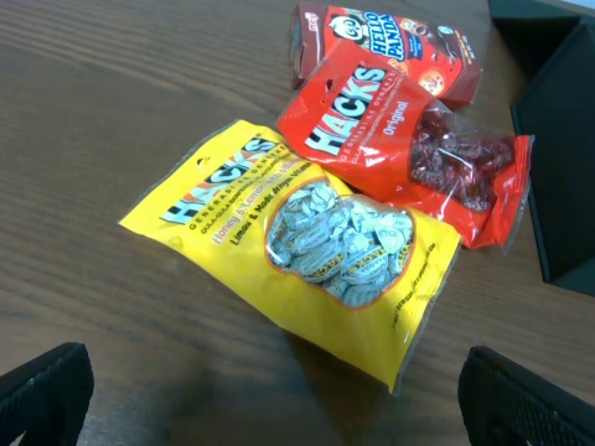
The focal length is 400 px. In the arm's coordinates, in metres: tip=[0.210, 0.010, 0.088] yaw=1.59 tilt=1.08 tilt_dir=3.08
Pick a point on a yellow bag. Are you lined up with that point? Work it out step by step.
Yellow bag: at (306, 242)
Going straight down, the gripper lands at: (232, 430)
Error right in the image ~ 0.026 m
Error up in the image ~ 0.076 m
Image right, in the arm's axes = (cos(yaw), sin(yaw)) = (cos(1.59), sin(1.59)) = (-0.019, 1.000)
Image up, in the arm's axes = (-sin(yaw), cos(yaw)) = (-1.000, -0.019)
Move = error right * image right + error up * image up = 0.026 * (-0.019, 1.000) + 0.076 * (-1.000, -0.019) = (-0.076, 0.025) m
Target = tip + move = (0.210, 0.010) + (-0.076, 0.025) = (0.134, 0.035) m
Distance to move = sqrt((-0.076)**2 + 0.025**2) = 0.080 m
Lined up (within 0.02 m)? 0.080 >= 0.02, so no
